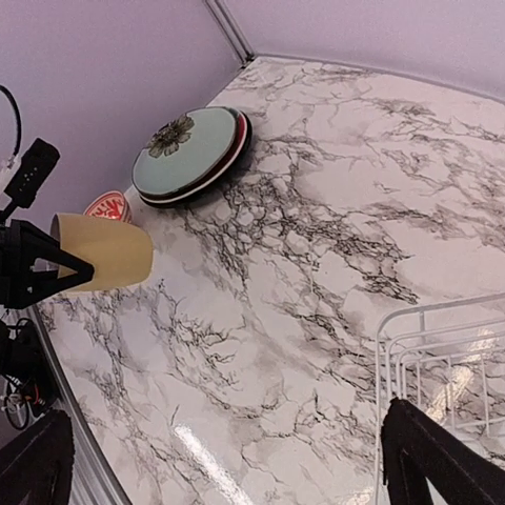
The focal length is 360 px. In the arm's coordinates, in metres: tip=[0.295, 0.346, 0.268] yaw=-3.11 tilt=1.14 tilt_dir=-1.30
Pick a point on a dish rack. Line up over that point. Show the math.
Dish rack: at (479, 362)
Going straight down, the gripper lands at: (356, 452)
Offset right in the picture ≈ 0.129 m
Offset up in the picture ≈ 0.054 m
Picture right, in the arm's axes = (cos(yaw), sin(yaw)) = (cos(-3.11), sin(-3.11)) = (-1.000, -0.032)
Picture up, in the arm's axes = (-sin(yaw), cos(yaw)) = (0.032, -1.000)
Move = offset right × picture right + offset up × picture up = 0.129 × (-1.000, -0.032) + 0.054 × (0.032, -1.000) = (-0.127, -0.058) m
Goal = tip + move = (0.295, 0.346) + (-0.127, -0.058) = (0.168, 0.288) m
Distance to move = √((-0.127)² + (-0.058)²) = 0.140 m
Lined up before moving (within 0.02 m)? 0.140 ≥ 0.02, so no
